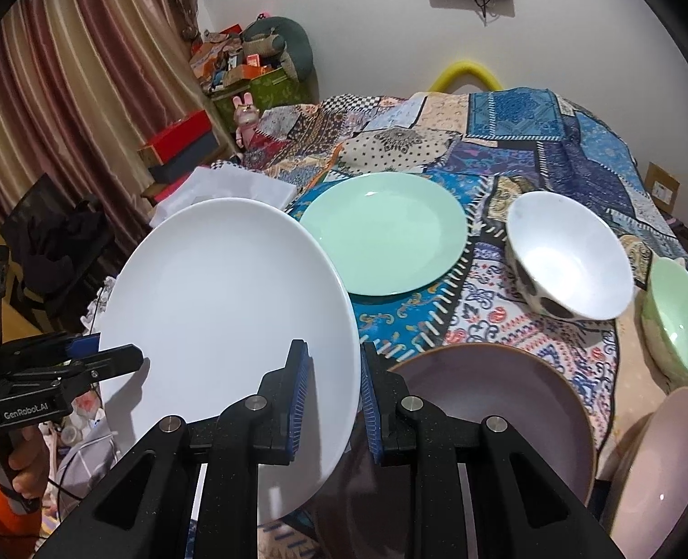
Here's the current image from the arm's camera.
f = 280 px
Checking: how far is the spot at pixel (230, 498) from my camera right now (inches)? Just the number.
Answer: 1.7
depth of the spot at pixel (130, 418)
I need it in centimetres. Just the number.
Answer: 12.9
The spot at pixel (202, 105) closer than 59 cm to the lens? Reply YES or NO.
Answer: NO
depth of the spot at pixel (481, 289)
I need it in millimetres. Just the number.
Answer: 223
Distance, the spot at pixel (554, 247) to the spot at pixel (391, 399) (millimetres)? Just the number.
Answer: 259
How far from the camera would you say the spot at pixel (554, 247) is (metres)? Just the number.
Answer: 0.229
